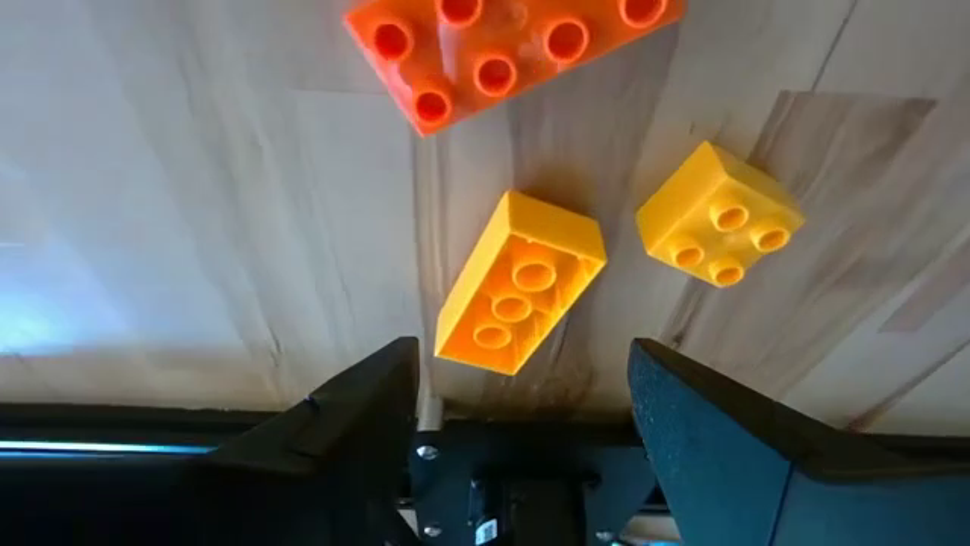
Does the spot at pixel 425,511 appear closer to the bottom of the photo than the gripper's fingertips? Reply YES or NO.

YES

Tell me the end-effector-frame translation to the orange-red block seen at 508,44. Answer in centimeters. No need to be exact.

left by 1; up by 7; forward by 1

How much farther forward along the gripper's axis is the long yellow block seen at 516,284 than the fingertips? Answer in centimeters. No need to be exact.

4

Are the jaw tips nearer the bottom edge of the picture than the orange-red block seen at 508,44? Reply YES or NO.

YES

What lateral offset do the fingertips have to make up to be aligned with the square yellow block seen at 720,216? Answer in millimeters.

right by 52

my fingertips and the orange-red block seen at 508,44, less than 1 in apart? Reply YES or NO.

NO

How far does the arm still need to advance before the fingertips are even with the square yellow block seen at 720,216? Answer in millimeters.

33

